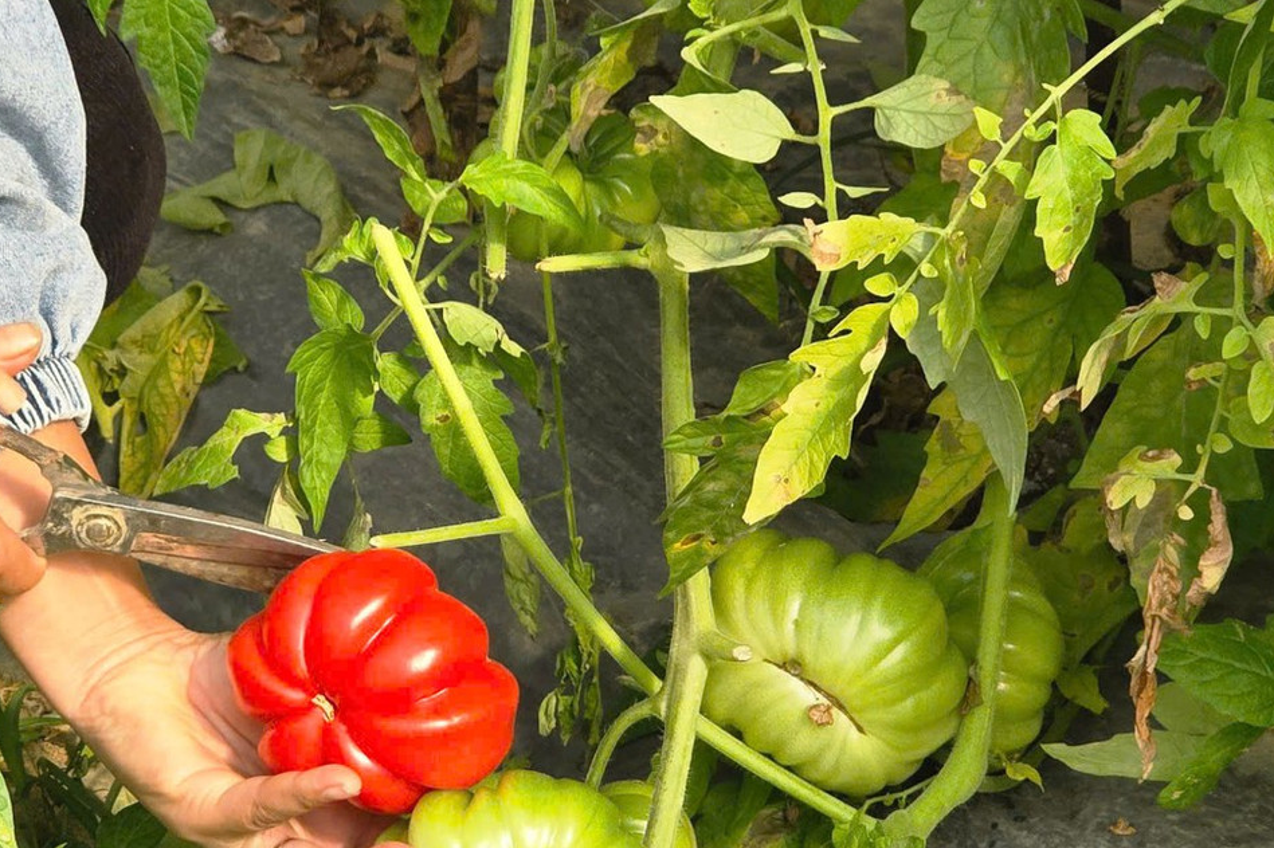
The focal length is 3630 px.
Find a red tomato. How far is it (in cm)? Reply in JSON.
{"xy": [375, 679], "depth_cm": 116.8}
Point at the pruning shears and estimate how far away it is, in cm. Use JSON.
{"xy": [61, 470], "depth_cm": 122.5}
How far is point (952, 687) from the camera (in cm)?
125.0
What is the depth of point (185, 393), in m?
1.503
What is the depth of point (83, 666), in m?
1.259
